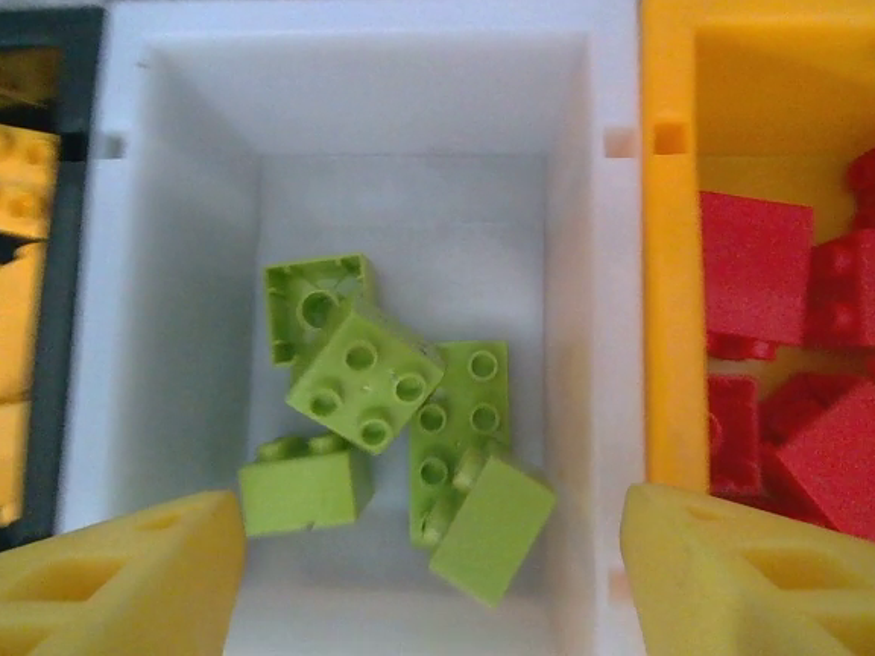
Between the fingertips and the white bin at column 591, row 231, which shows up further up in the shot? the white bin at column 591, row 231
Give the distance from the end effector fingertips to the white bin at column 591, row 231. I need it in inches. about 2.6 in
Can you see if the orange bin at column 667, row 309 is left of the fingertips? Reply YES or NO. NO
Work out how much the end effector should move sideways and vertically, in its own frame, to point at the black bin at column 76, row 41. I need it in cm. left 8.2 cm, up 6.6 cm
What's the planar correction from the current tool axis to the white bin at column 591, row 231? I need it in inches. right 1.3 in, up 1.2 in
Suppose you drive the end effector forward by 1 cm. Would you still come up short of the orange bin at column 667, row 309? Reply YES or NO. YES
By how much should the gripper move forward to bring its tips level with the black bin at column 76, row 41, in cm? about 7.9 cm
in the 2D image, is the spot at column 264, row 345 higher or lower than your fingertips higher
